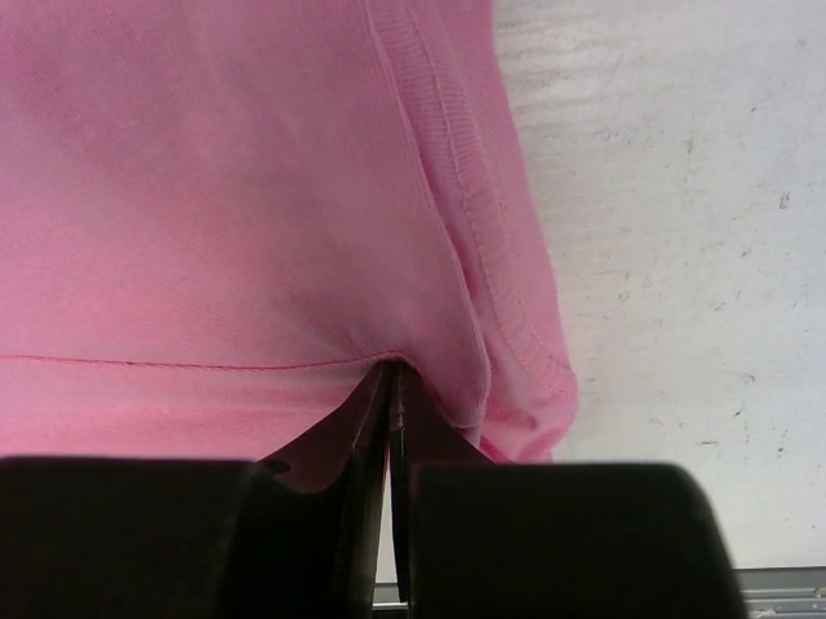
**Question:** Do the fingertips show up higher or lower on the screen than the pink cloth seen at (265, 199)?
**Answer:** The fingertips are lower in the photo.

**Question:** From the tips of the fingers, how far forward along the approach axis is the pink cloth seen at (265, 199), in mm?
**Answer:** The pink cloth seen at (265, 199) is 12 mm ahead.

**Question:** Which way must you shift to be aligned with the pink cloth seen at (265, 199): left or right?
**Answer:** Left.

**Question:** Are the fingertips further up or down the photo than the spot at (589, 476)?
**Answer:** The fingertips are further up in the photo.

